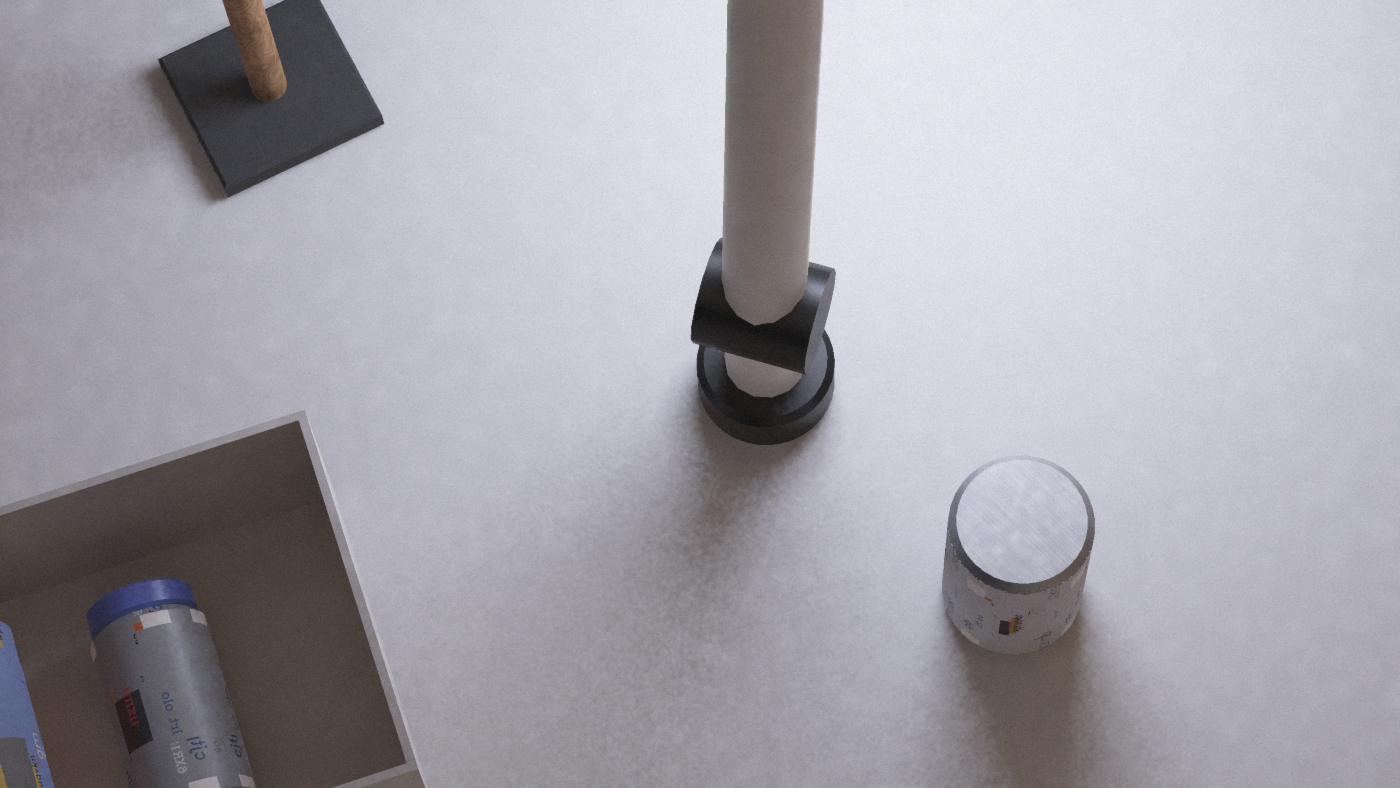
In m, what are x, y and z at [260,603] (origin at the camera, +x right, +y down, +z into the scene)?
(-0.234, 0.112, 1.960)

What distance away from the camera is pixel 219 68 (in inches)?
81.27

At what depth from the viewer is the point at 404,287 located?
2028 mm

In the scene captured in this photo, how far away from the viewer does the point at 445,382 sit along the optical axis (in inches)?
79.00

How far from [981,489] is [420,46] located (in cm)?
44.8

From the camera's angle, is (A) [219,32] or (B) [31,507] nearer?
(B) [31,507]

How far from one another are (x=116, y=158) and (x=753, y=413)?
0.40 metres

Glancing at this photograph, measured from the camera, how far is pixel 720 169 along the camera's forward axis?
2048 mm

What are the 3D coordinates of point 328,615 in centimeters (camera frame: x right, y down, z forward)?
(-19.8, 11.8, 195.6)

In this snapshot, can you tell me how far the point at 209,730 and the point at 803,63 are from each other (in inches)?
19.13

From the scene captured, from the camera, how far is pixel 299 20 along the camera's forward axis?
2.07 metres

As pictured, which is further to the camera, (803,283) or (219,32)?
(219,32)

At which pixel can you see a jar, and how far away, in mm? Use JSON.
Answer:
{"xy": [166, 689], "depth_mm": 1879}

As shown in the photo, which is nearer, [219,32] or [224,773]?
[224,773]

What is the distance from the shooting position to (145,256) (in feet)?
6.69

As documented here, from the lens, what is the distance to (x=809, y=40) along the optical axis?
165.3cm

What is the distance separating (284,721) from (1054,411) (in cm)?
44.5

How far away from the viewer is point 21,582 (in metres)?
1.95
